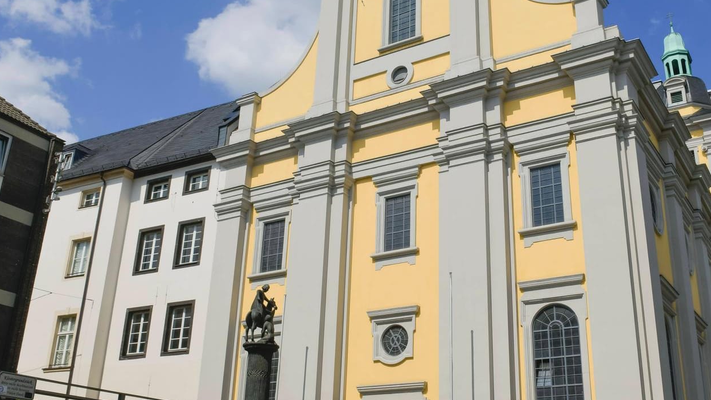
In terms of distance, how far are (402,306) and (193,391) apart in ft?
28.0

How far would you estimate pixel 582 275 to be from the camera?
18648 millimetres

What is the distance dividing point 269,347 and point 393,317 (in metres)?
6.75

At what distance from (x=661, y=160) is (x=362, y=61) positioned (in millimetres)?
9928

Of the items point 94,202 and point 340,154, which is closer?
point 340,154

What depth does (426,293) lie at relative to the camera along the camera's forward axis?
20833mm

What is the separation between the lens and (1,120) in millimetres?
21861

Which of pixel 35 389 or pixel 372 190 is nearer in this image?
pixel 35 389

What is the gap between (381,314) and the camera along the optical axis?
2132 centimetres

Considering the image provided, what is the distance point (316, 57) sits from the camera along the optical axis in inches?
1038

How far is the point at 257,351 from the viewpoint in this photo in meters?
14.9

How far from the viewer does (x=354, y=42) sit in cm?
2578

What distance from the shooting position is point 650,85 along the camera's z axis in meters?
21.4

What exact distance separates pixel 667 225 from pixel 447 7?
9.41 meters

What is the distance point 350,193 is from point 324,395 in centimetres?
603

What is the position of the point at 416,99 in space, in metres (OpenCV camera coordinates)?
(1.81, -2.93, 22.76)

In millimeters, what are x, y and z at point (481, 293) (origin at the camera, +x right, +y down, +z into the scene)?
(3182, 2350, 19423)

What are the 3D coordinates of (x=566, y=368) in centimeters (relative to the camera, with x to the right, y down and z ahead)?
(505, 406, 1833)

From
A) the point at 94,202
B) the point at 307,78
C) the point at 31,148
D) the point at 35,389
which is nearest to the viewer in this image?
the point at 35,389

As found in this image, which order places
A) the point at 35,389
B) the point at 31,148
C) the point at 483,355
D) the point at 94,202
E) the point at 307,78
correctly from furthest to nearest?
the point at 94,202
the point at 307,78
the point at 31,148
the point at 483,355
the point at 35,389

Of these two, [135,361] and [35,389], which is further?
[135,361]

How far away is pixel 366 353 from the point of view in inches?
841

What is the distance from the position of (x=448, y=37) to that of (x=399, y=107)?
2.64 m
